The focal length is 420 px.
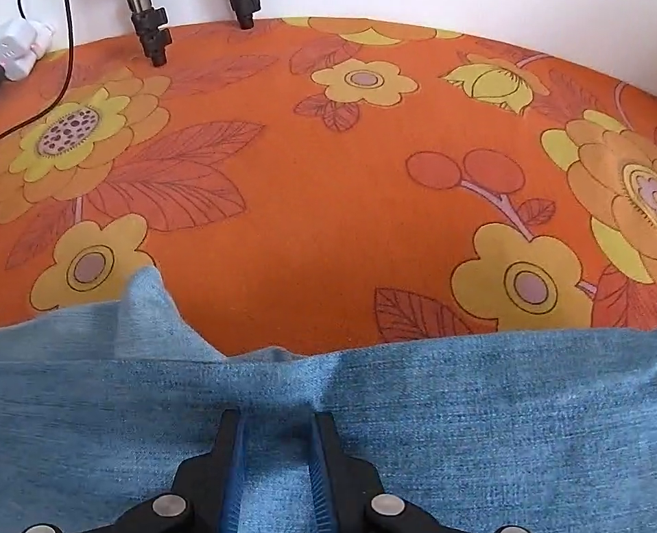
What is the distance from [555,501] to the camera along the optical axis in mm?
94

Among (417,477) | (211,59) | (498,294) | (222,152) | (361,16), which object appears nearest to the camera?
(417,477)

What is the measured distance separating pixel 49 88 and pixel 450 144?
12.87 inches

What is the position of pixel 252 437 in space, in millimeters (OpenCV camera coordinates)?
(-20, 47, 110)

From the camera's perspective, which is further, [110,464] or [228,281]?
[228,281]

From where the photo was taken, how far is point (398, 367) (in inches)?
4.69

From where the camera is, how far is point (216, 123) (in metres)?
0.218

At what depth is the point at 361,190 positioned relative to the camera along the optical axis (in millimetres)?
181

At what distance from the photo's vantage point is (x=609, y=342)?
0.390 ft

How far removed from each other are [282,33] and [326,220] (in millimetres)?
207

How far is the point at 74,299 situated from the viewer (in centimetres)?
15.1

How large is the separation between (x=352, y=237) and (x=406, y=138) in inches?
2.78

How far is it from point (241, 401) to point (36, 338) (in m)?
0.086

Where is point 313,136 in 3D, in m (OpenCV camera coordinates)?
(-0.006, -0.064, 0.205)

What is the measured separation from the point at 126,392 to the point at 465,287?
4.68 inches

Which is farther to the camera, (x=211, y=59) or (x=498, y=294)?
(x=211, y=59)

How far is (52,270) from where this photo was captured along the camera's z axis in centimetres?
16.1

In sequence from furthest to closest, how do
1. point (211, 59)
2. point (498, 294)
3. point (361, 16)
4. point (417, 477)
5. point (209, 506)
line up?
point (361, 16) > point (211, 59) > point (498, 294) > point (417, 477) > point (209, 506)

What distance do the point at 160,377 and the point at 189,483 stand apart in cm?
4.5

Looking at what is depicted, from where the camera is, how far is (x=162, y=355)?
0.409ft

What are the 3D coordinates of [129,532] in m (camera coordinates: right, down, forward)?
(-0.034, 0.046, 0.058)

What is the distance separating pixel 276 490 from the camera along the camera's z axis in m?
0.102
